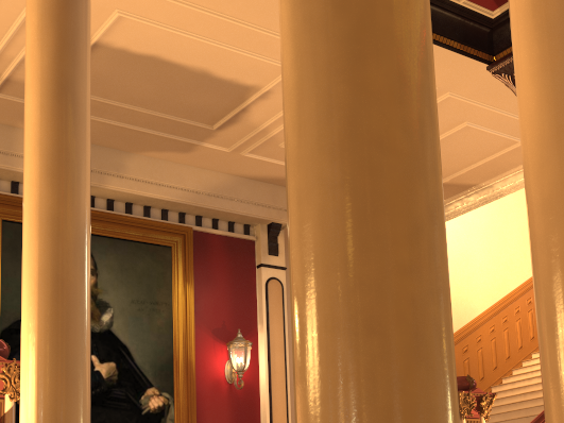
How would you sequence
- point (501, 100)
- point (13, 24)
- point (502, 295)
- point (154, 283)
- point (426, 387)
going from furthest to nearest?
point (502, 295) > point (154, 283) > point (501, 100) > point (13, 24) > point (426, 387)

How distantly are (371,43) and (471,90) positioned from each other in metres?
7.87

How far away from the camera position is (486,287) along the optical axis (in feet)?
47.5

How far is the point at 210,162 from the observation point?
11104 millimetres

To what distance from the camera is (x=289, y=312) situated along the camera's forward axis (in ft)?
39.8

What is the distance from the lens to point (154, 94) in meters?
9.52

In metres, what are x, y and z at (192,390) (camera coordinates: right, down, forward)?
(-1.01, 2.07, 10.64)

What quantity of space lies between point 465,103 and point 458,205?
2909mm

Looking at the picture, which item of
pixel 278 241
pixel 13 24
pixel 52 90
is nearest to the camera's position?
pixel 52 90

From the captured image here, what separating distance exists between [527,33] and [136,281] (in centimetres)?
847

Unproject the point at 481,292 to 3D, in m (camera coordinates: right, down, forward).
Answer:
(3.16, 1.26, 14.36)

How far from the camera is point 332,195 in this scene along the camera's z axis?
1.94 meters

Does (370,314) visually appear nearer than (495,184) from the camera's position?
Yes

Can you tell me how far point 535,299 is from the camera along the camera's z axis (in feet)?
8.26

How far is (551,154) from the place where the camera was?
2519 mm

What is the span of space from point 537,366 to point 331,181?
12.7m

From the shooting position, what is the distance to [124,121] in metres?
10.1

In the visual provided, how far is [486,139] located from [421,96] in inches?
354

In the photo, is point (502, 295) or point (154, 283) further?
point (502, 295)

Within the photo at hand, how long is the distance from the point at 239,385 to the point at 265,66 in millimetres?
3973

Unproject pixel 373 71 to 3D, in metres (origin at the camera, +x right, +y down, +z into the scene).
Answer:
(0.19, -0.29, 2.01)

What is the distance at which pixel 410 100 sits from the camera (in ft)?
6.61

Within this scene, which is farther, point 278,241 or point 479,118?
point 278,241
